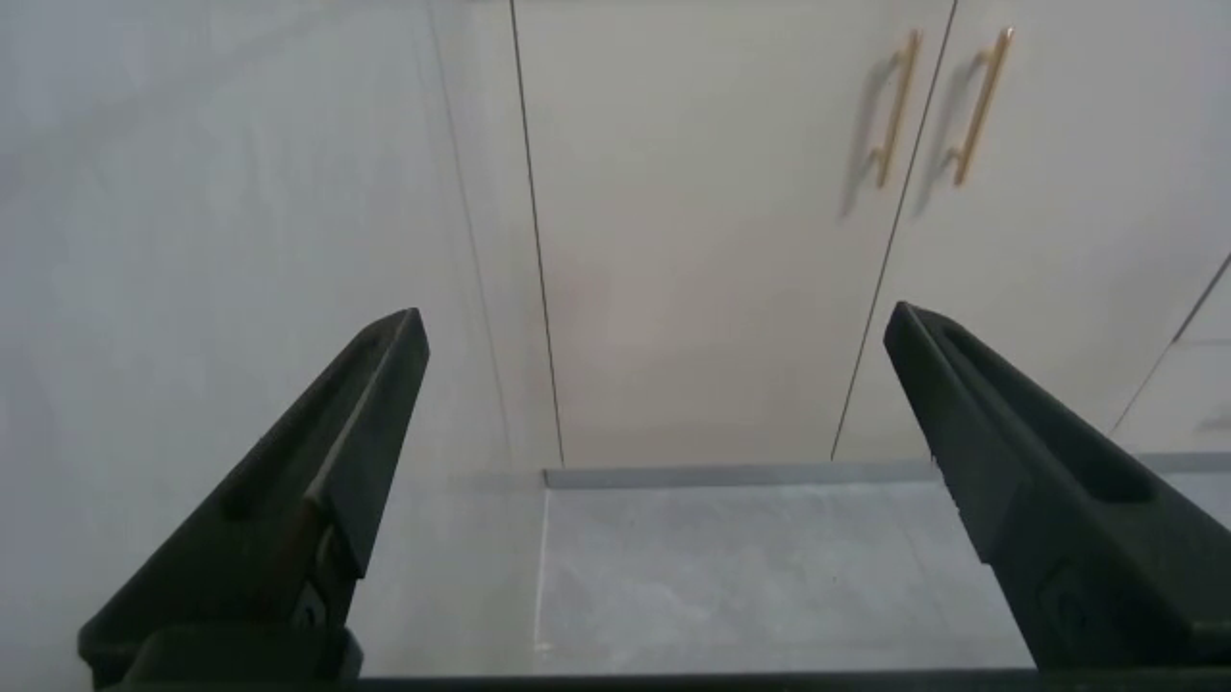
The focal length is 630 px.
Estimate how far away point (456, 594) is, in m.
0.47
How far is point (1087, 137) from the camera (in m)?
0.63
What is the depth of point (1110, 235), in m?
0.69
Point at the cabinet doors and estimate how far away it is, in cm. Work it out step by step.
Position in the image: (712, 229)
Edge pixels: (539, 232), (885, 232)
Apparent size = 885 - 539 = 346 px
Real size ~ 37.7 cm
Distance from the camera = focal length * real size / apparent size = 630 * 37.7 / 346 = 68.6 cm
